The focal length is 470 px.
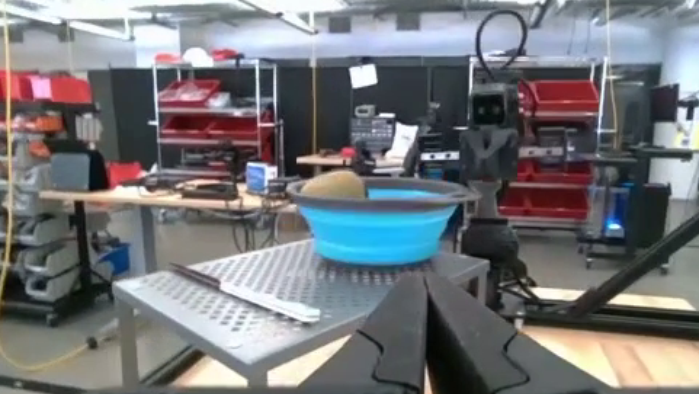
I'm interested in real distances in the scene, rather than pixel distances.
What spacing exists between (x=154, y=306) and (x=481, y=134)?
0.402 m

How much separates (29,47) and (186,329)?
6254mm

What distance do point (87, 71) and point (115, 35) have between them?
0.533 m

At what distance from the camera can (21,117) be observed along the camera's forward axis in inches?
103.51

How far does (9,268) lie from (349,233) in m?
2.971

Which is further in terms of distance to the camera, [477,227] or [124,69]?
[124,69]

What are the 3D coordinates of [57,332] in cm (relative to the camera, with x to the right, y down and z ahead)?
(-159.1, 74.1, 263.5)

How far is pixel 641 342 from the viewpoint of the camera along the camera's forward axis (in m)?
0.637

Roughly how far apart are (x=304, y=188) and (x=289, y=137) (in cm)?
465.7

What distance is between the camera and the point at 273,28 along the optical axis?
520.1cm

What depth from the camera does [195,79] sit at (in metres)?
5.228

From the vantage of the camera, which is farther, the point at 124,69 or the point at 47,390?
the point at 124,69

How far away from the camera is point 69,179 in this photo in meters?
2.499

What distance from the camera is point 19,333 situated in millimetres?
2642

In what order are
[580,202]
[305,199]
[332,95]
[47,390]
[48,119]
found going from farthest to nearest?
[332,95]
[580,202]
[48,119]
[47,390]
[305,199]

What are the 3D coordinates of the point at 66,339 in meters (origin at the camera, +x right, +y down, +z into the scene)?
(-1.498, 0.758, 2.554)

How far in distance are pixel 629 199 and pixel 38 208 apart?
160.27 inches

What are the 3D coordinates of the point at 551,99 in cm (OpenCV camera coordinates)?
(175.7, -84.5, 399.9)

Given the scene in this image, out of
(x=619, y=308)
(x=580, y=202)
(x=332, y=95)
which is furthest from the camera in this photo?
(x=332, y=95)

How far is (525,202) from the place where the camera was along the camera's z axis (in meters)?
4.177

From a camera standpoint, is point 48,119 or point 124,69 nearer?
point 48,119

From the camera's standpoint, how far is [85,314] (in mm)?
2869

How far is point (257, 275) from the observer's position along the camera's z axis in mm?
481
